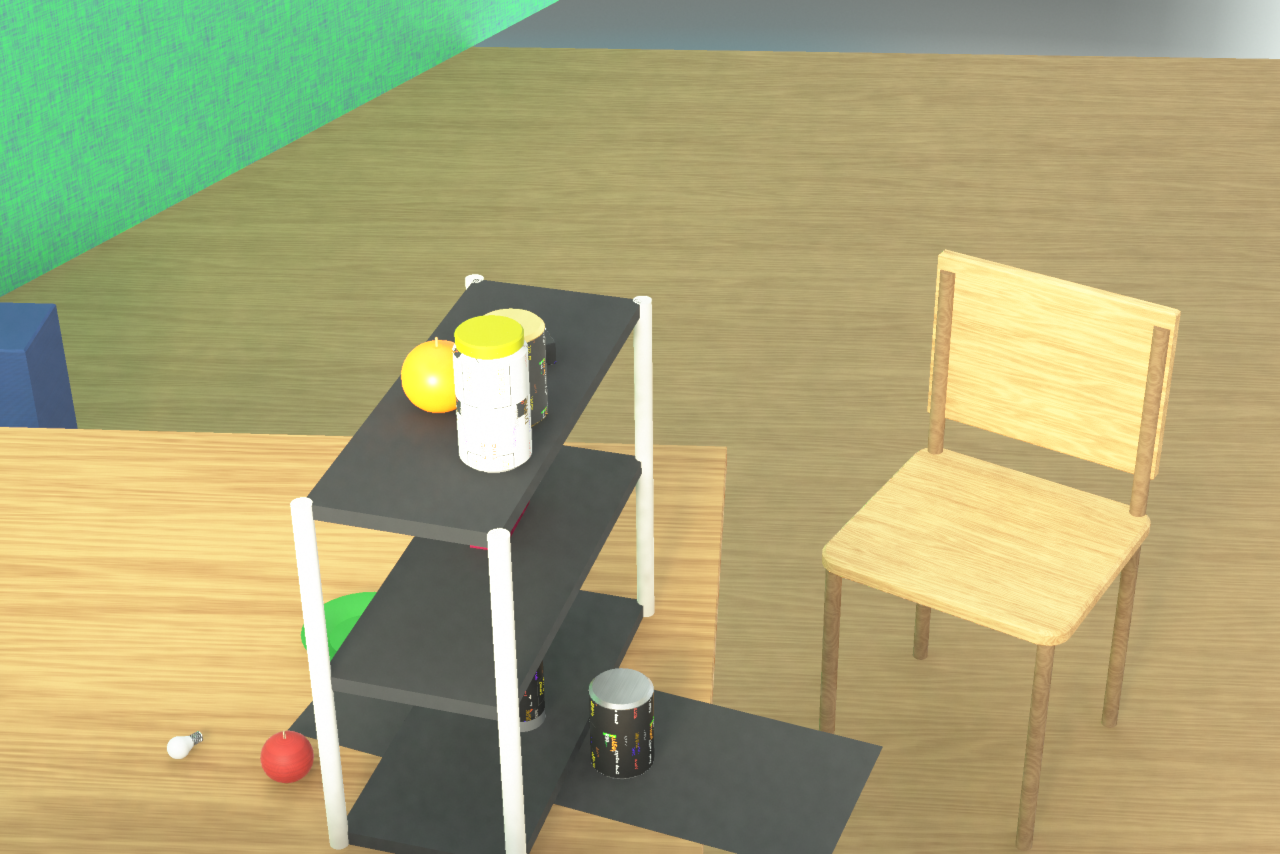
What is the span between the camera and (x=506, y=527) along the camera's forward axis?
6.849 ft

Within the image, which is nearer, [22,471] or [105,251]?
[22,471]

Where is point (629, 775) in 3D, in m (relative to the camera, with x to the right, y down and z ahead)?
(-0.012, 0.400, 2.431)

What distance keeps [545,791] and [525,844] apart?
0.13m

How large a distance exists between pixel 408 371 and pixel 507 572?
27.7 centimetres

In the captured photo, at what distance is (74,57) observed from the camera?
5.30 meters

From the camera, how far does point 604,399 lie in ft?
15.91

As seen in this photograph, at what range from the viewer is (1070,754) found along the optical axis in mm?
3774

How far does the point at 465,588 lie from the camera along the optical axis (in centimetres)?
236.1

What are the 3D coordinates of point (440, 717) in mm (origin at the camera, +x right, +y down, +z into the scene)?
(-237, 345, 2509)

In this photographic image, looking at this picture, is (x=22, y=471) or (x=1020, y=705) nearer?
(x=22, y=471)

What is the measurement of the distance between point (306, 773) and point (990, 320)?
5.340ft

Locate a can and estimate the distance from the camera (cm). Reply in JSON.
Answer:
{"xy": [621, 723], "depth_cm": 239.0}

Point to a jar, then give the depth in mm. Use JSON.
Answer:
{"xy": [492, 393], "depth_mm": 2106}

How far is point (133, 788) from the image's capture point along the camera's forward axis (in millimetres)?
2434

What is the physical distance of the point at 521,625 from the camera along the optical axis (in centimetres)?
230.1

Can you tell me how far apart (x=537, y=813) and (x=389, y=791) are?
17.4cm

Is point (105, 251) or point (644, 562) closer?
point (644, 562)

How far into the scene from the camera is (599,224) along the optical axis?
562.5 cm
